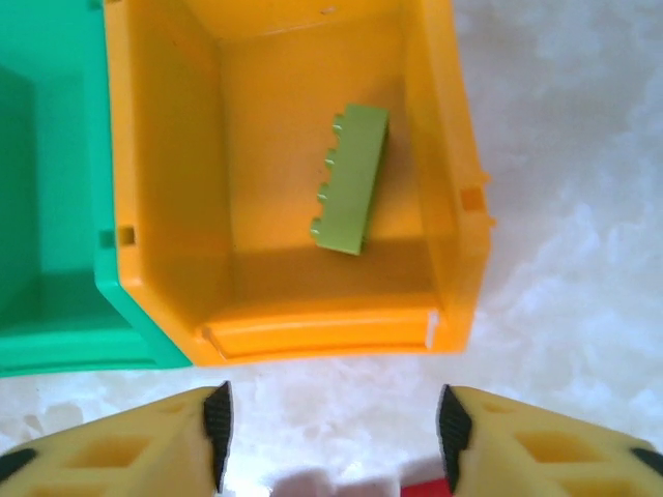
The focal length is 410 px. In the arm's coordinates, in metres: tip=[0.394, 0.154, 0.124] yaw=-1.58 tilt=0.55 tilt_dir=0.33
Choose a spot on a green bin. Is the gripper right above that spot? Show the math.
Green bin: at (41, 207)
Spot straight below the gripper: (371, 349)
Offset right in the image ≈ -0.197 m
Offset up in the image ≈ 0.072 m
Image right, in the arm's axes = (cos(yaw), sin(yaw)) = (cos(-1.58), sin(-1.58)) = (-0.009, -1.000)
Image up, in the arm's axes = (-sin(yaw), cos(yaw)) = (1.000, -0.009)
Move = offset right · image right + offset up · image up = -0.197 · (-0.009, -1.000) + 0.072 · (1.000, -0.009) = (0.074, 0.196) m
New position = tip + move = (0.394, 0.154) + (0.074, 0.196) = (0.468, 0.350) m
Length of the move = √(0.074² + 0.196²) = 0.210 m
Lined up (within 0.02 m)? 0.210 ≥ 0.02, so no
